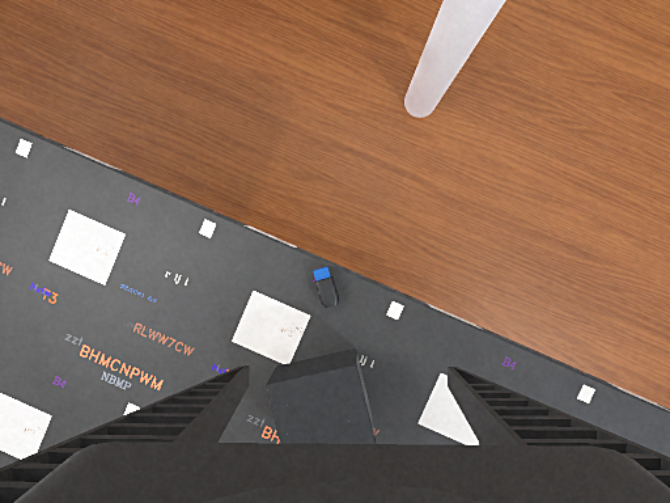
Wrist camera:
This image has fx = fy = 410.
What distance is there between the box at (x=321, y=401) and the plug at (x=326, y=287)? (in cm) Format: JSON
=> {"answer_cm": 10.1}
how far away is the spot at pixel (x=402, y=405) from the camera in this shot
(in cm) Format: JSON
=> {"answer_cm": 39.7}
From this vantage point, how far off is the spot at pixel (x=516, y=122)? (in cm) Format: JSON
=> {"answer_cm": 115.1}
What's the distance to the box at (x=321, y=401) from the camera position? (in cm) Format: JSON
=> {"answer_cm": 34.6}
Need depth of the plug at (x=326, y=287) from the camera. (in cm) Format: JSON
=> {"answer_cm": 38.2}
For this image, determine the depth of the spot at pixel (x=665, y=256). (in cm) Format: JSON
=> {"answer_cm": 114.9}
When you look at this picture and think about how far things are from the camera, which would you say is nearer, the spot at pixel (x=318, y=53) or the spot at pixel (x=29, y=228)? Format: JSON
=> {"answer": "spot at pixel (x=29, y=228)"}
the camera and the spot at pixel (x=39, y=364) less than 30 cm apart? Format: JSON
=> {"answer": false}
